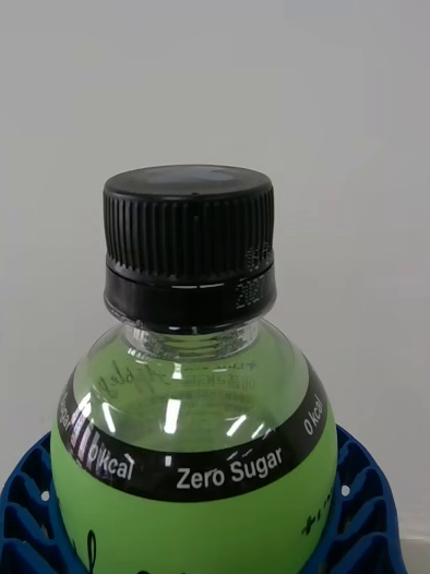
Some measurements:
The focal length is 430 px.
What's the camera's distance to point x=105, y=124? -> 27.1 cm
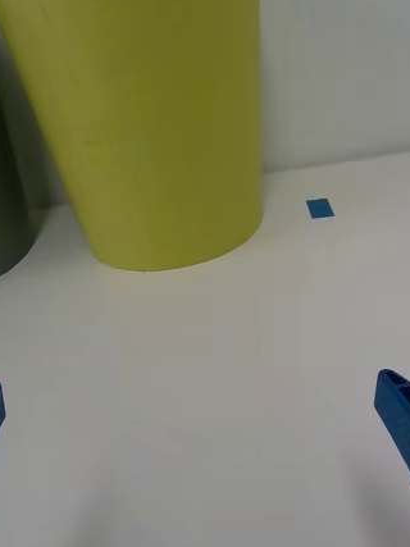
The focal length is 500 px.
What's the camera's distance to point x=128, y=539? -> 21.2 cm
